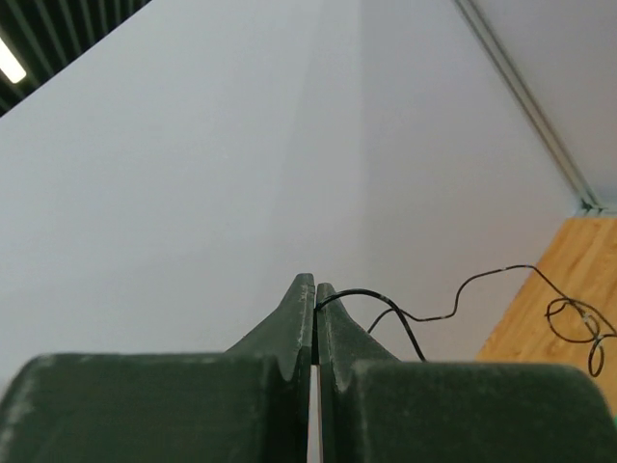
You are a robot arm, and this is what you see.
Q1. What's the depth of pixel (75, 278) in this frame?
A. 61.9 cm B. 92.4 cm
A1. A

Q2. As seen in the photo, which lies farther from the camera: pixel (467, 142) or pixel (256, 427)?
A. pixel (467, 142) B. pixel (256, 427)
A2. A

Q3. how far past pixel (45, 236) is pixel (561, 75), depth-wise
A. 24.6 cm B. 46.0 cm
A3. A

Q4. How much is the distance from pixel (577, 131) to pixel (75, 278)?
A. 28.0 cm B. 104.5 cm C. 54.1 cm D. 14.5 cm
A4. B

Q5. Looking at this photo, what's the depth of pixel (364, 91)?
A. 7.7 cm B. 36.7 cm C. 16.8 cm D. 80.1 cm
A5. D

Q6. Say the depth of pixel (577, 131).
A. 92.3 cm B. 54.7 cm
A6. A

